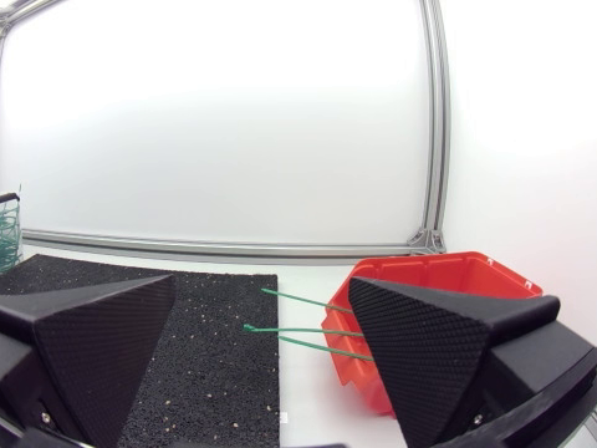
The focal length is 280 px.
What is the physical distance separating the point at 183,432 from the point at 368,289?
0.221 m

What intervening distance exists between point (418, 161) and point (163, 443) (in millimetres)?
691

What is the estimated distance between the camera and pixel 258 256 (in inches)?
23.93

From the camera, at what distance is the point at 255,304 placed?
1.383ft

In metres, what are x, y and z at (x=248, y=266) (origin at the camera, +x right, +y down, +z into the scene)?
(-0.106, 0.092, 0.592)

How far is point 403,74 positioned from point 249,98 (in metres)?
0.365

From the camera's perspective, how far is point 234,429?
200 millimetres

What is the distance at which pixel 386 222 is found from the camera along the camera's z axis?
2.146 ft

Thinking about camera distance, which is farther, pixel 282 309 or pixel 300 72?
pixel 300 72

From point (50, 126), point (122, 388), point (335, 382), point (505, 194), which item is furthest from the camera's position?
point (50, 126)

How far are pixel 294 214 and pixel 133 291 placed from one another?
560 mm

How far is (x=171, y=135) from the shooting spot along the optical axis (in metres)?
0.559

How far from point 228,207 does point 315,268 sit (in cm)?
23.4

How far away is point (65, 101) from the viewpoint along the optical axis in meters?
0.498

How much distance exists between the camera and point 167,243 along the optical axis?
1.947 ft

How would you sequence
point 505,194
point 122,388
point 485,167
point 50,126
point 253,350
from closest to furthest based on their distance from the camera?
point 122,388 < point 253,350 < point 505,194 < point 485,167 < point 50,126

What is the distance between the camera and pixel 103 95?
0.512m

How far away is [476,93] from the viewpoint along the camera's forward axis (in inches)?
17.46

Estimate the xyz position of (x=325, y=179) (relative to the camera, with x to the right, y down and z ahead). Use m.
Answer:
(0.060, -0.097, 0.617)

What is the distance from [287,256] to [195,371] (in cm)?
36.9

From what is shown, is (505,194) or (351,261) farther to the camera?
(351,261)

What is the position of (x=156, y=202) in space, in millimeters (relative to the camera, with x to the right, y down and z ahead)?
(-329, -49, 597)

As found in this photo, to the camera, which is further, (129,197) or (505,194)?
(129,197)
